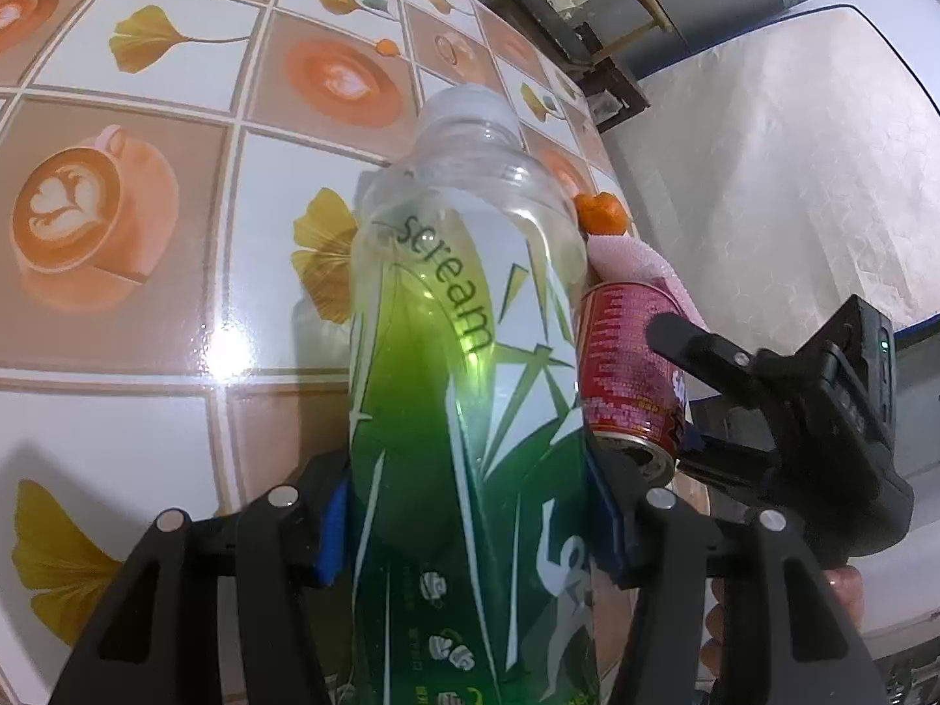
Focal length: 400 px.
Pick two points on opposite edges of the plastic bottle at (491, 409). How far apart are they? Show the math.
Real span ≈ 5.4 cm
Endpoints: (351, 409), (580, 409)
Apparent span = 580 − 351 = 229 px
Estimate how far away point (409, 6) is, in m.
0.279
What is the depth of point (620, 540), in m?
0.071
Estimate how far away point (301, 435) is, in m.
0.132
